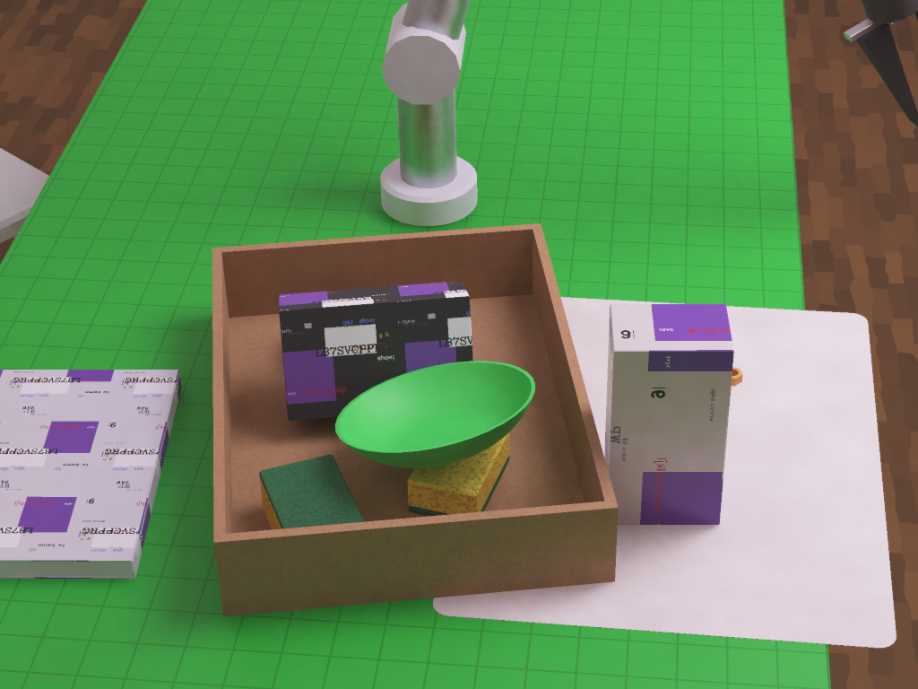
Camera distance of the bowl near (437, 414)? 5.1 ft
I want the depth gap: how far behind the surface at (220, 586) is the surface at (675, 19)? 2.7 ft
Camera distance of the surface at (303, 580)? 4.6 ft
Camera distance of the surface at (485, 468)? 4.9 ft
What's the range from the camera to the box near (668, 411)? 4.7 ft
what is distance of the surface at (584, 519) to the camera 4.6 ft
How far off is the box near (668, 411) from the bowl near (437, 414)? 0.7 ft
